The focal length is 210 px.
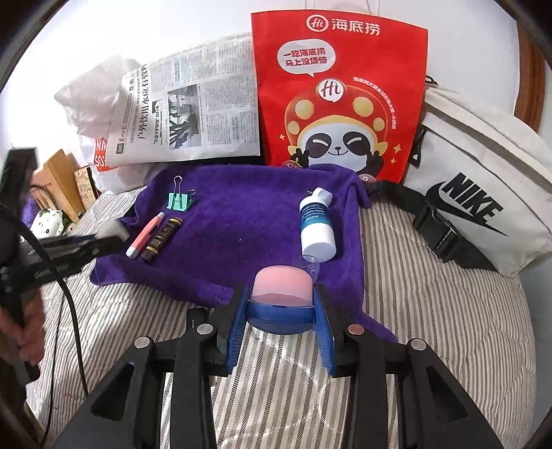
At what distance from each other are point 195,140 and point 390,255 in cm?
32.8

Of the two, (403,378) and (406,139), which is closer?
(403,378)

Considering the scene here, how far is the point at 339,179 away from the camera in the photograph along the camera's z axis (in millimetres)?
282

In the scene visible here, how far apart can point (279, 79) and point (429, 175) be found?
0.250 metres

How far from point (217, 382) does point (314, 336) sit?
0.326 feet

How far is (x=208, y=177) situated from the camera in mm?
332

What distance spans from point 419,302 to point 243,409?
0.678ft

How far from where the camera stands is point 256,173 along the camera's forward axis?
0.316 metres

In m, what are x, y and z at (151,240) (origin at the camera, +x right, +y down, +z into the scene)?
(-0.184, 0.009, 0.265)

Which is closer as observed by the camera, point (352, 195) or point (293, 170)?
point (352, 195)

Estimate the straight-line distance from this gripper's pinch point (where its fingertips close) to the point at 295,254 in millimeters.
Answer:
112

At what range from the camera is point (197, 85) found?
0.243m

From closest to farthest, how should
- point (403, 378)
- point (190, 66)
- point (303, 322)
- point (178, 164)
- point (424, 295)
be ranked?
point (403, 378), point (303, 322), point (424, 295), point (190, 66), point (178, 164)

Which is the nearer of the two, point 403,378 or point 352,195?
point 403,378

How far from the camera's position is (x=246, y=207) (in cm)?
30.0

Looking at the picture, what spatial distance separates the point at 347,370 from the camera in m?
0.064

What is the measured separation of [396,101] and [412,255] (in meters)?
0.204

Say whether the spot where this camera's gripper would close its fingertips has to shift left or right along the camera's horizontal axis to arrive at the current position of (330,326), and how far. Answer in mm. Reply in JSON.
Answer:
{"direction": "right", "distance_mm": 20}

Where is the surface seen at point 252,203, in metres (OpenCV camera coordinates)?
(-0.041, -0.044, 0.304)

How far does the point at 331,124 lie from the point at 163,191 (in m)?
0.293

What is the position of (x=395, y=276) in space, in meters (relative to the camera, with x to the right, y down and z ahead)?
(0.132, 0.048, 0.215)

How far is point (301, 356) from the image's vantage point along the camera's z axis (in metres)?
0.166

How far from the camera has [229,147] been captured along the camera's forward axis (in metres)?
0.298

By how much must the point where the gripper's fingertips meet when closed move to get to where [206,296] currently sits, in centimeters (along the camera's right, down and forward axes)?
(-7.0, 2.1, 5.5)

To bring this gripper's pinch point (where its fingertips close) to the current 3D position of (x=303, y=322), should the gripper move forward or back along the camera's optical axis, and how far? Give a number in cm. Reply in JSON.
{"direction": "back", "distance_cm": 2.8}

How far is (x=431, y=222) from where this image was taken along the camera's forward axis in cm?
22.7

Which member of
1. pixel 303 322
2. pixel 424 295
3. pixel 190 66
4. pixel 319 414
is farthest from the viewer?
pixel 190 66
